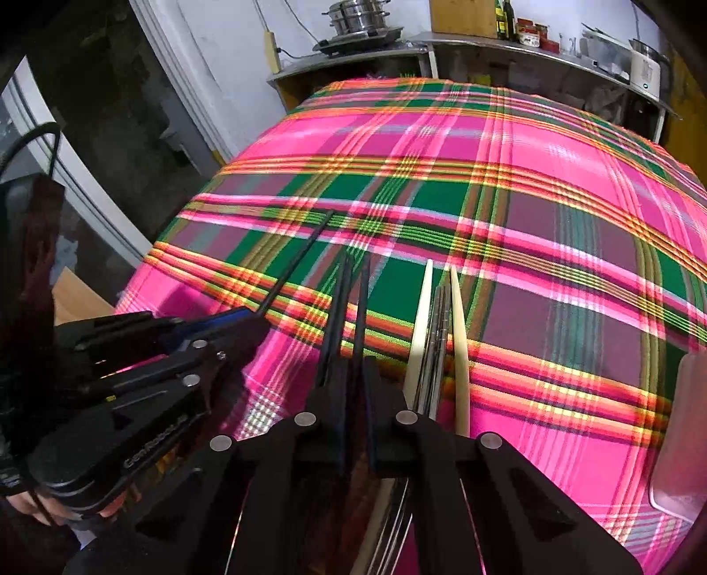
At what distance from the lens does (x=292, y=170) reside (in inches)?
9.68

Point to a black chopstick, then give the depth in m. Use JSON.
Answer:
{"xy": [361, 305], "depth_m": 0.146}

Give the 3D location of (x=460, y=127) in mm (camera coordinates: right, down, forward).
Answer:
(111, -171, 220)

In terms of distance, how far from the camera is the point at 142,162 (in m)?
1.889

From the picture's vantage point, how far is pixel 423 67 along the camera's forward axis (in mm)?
720

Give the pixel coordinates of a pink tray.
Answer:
(681, 442)

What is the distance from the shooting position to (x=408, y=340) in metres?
0.131

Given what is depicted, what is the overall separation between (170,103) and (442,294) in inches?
76.79

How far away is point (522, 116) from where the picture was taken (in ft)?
0.721

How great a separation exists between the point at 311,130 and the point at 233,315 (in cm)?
26.9

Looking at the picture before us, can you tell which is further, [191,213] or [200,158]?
[200,158]

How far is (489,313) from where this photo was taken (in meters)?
0.125

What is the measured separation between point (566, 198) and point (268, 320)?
8.73 inches

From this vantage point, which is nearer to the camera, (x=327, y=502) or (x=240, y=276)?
(x=327, y=502)

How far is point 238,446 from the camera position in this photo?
0.224ft

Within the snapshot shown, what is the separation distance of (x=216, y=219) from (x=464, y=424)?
26.4 centimetres

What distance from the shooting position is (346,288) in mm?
154

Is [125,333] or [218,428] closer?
[125,333]

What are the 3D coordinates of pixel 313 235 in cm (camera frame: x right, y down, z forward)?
(-2.7, -4.3, 18.7)
